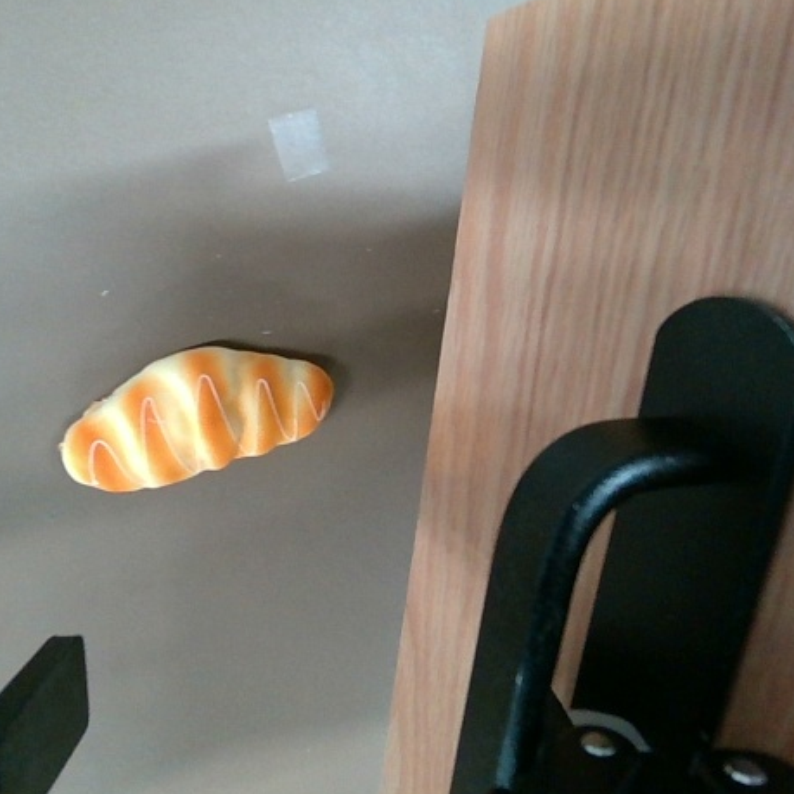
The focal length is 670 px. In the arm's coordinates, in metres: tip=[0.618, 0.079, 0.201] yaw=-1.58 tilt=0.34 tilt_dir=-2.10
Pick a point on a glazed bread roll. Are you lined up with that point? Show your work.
Glazed bread roll: at (198, 419)
Where the gripper would land: (193, 398)
Error right in the picture ≈ 0.001 m
Error up in the picture ≈ -0.010 m
Picture right, in the arm's axes = (cos(yaw), sin(yaw)) = (cos(-1.58), sin(-1.58)) = (-0.009, -1.000)
Picture up, in the arm's axes = (-sin(yaw), cos(yaw)) = (1.000, -0.009)
Move = error right × picture right + error up × picture up = 0.001 × (-0.009, -1.000) + (-0.010) × (1.000, -0.009) = (-0.010, -0.001) m
Target = tip + move = (0.618, 0.079) + (-0.010, -0.001) = (0.608, 0.078) m
Length of the move = √((-0.010)² + (-0.001)²) = 0.010 m
Lined up (within 0.02 m)? 0.010 < 0.02, so yes
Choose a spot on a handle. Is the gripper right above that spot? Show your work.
Handle: at (583, 544)
Where the gripper would land: (193, 398)
Error right in the picture ≈ 0.036 m
Error up in the picture ≈ 0.047 m (as if seen from straight overhead; perspective puts the point's pixel below the landing spot)
Picture right, in the arm's axes = (cos(yaw), sin(yaw)) = (cos(-1.58), sin(-1.58)) = (-0.009, -1.000)
Picture up, in the arm's axes = (-sin(yaw), cos(yaw)) = (1.000, -0.009)
Move = error right × picture right + error up × picture up = 0.036 × (-0.009, -1.000) + 0.047 × (1.000, -0.009) = (0.047, -0.036) m
Target = tip + move = (0.618, 0.079) + (0.047, -0.036) = (0.665, 0.043) m
Length of the move = √(0.047² + (-0.036)²) = 0.059 m
Lined up (within 0.02 m)? 0.059 ≥ 0.02, so no
